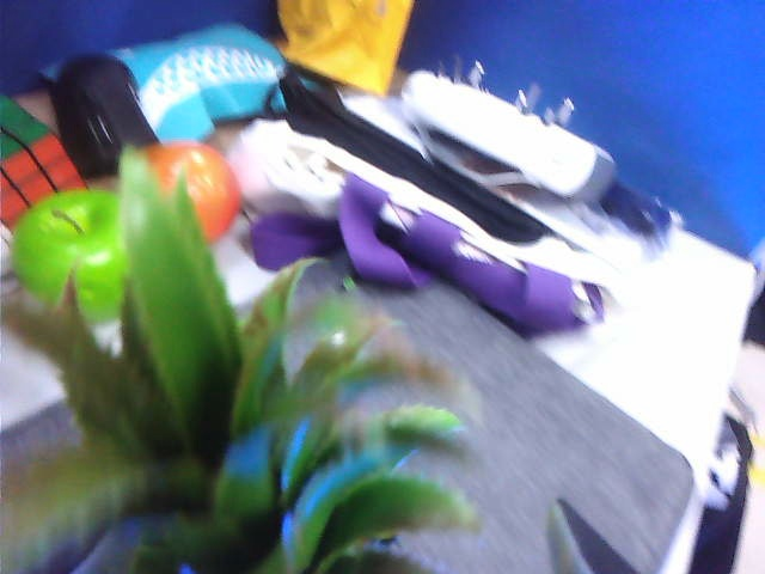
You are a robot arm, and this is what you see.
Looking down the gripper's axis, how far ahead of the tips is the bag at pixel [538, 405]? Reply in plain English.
Along where the gripper points, the separation between its tips and the bag at pixel [538, 405] is 195 millimetres.
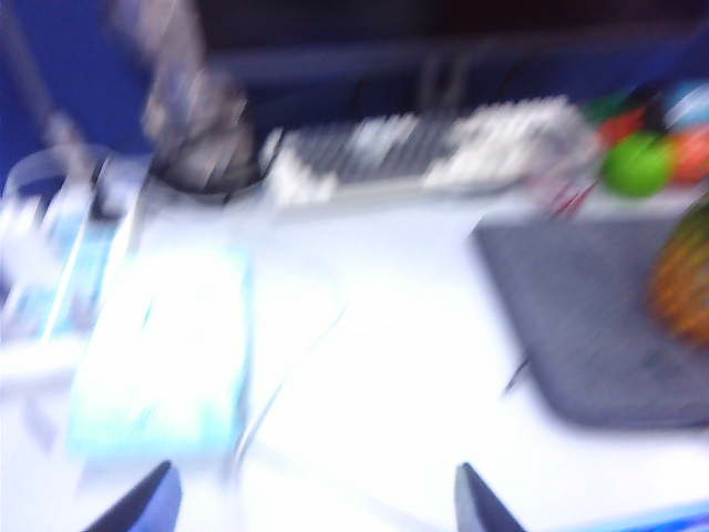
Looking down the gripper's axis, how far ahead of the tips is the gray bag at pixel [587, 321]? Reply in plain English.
Along where the gripper points, the separation between its tips and the gray bag at pixel [587, 321] is 306 millimetres.
